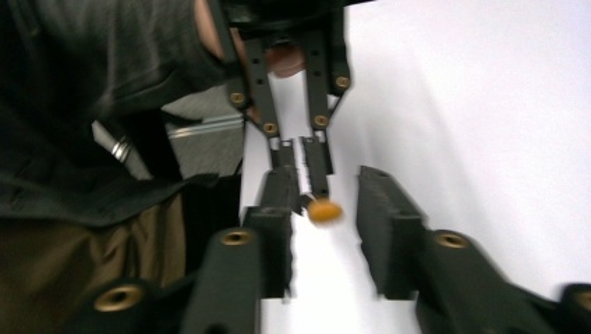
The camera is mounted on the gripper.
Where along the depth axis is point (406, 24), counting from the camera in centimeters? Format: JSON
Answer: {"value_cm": 41.6}
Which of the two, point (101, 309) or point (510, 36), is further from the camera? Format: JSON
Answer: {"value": "point (510, 36)"}
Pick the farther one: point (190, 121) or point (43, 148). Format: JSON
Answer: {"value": "point (190, 121)"}
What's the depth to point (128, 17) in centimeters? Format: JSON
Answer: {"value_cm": 25.9}
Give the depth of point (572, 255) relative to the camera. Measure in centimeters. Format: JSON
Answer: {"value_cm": 20.7}
